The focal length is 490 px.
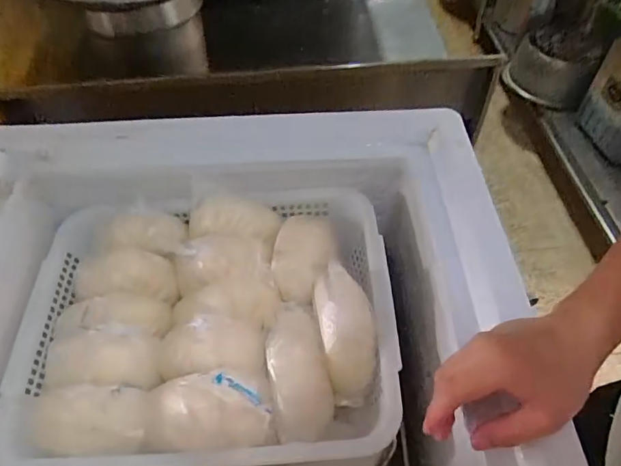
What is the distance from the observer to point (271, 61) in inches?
51.20

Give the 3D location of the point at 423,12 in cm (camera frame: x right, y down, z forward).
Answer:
(29.0, -56.5, 125.0)

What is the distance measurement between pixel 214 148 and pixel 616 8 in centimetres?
222.1

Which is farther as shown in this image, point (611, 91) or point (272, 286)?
point (611, 91)

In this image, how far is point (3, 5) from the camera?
38.92 inches

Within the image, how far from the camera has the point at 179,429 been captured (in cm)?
49.8

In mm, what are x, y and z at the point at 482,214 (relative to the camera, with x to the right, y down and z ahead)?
(221, -24, 624)

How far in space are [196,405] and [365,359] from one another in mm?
183

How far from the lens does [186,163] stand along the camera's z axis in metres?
0.634

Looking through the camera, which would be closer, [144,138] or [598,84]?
[144,138]

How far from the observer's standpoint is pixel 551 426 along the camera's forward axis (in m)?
0.366

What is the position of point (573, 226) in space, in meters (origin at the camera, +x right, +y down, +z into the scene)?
(1.033, -0.025, 1.912)

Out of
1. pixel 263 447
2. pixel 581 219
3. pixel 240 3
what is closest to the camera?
pixel 263 447

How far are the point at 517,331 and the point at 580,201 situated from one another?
181.7cm

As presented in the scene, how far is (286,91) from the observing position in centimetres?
77.2

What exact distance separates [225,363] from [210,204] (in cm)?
21.5

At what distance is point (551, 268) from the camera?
1.805 metres

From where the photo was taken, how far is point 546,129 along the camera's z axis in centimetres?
200.8

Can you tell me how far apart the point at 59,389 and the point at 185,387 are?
147 mm

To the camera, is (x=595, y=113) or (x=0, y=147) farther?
(x=595, y=113)

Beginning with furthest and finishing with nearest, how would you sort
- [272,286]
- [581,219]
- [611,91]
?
[581,219], [611,91], [272,286]

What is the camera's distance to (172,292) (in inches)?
24.87

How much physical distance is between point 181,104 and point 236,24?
0.422 meters
